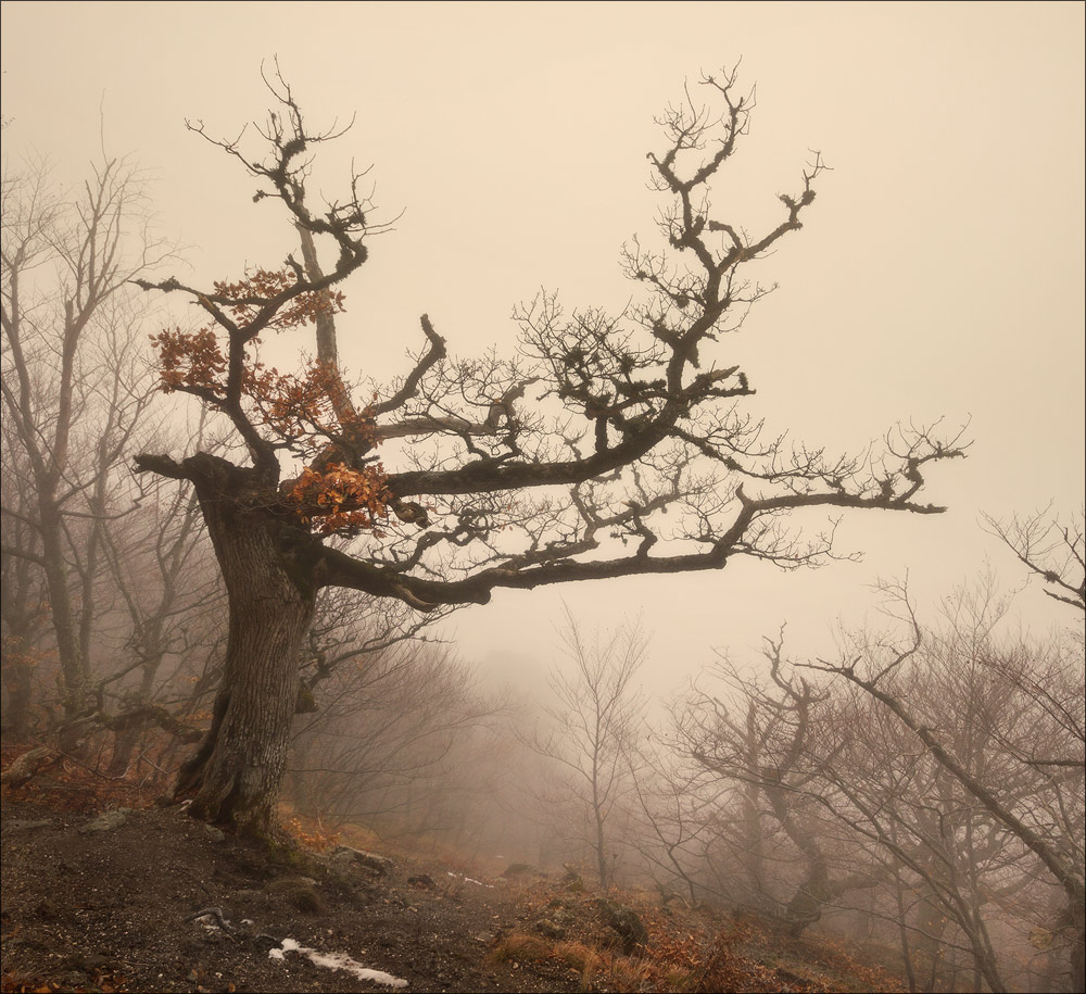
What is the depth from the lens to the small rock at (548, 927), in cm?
651.8
